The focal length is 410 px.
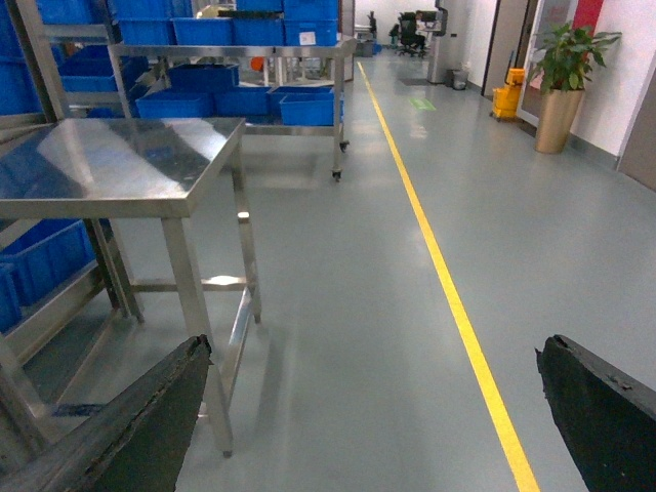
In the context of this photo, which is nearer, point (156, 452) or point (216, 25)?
point (156, 452)

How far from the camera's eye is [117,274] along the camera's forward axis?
1.479 m

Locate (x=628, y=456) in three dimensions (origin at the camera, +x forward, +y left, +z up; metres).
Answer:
(0.075, -0.054, -0.037)

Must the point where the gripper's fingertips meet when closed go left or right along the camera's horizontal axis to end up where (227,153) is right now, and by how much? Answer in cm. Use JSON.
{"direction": "left", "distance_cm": 27.8}

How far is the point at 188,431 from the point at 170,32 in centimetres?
308.7

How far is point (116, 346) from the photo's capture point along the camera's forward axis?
1.508 m

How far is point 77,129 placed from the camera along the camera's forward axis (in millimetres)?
1141

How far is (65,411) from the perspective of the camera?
1.039 meters

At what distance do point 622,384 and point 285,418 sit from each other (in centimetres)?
127.5

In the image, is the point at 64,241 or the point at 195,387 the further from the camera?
the point at 64,241

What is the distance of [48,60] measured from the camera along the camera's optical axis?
1159 millimetres

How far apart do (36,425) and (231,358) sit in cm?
49.9

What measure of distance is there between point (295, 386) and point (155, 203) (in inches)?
33.54

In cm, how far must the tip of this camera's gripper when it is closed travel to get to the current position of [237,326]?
128.0

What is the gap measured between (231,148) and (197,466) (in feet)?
2.825

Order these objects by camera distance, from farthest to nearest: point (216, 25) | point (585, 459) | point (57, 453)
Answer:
point (216, 25) > point (585, 459) > point (57, 453)

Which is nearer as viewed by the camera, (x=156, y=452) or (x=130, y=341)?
(x=156, y=452)

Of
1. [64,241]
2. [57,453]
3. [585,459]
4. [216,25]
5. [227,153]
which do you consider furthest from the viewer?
[216,25]

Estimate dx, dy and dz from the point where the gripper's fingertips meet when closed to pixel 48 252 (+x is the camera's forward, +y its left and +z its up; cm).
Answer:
(123.1, 94.0, 2.9)

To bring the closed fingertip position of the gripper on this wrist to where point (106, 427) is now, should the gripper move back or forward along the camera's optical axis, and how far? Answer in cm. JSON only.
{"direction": "back", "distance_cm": 3.2}

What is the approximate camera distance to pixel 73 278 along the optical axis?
142.0 cm

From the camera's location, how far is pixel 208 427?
1.218m

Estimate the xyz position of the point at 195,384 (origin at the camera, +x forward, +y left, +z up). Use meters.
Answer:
(0.091, 0.031, -0.029)

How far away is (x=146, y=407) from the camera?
7.3 centimetres

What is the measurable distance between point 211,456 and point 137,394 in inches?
48.36

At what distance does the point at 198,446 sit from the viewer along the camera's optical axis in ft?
3.829

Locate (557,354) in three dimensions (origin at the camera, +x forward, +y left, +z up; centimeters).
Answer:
(9.5, -5.1, -2.3)
